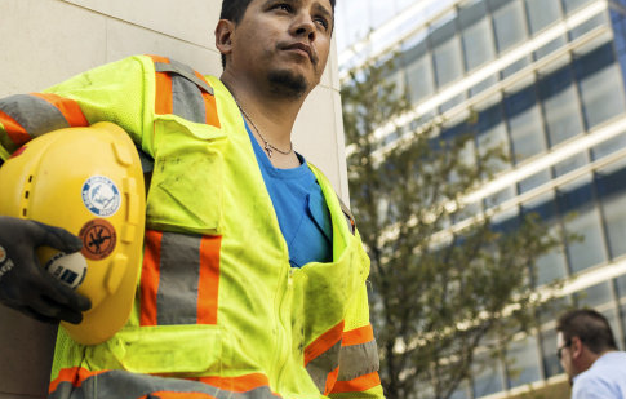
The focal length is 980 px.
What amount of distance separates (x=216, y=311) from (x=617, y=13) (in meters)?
22.2

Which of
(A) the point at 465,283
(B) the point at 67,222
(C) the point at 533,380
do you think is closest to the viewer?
(B) the point at 67,222

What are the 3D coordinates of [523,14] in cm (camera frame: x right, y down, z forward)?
(532, -466, 2488)

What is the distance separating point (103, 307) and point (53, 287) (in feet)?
0.60

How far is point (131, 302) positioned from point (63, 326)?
19 cm

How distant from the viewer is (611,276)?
69.9ft

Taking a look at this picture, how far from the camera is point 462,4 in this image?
26255 millimetres

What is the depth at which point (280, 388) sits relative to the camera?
2.45 meters

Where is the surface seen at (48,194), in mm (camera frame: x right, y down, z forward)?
(-604, -12, 2217)

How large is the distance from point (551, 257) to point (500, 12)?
6898 mm

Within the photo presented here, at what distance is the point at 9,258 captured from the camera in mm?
2100

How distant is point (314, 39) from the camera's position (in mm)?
3103

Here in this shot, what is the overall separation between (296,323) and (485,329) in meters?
10.4

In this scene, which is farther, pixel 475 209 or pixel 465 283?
pixel 475 209

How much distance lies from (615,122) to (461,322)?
36.5ft

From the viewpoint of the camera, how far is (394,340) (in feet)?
40.3

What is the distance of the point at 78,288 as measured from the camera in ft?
7.26

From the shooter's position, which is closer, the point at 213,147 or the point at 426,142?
the point at 213,147

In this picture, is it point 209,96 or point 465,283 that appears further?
point 465,283

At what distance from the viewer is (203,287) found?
7.90 ft

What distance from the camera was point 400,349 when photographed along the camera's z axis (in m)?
13.6

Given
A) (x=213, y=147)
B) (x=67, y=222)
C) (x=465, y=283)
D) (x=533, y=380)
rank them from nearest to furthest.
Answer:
1. (x=67, y=222)
2. (x=213, y=147)
3. (x=465, y=283)
4. (x=533, y=380)

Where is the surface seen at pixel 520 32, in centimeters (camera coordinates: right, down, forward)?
(523, -419, 2478)
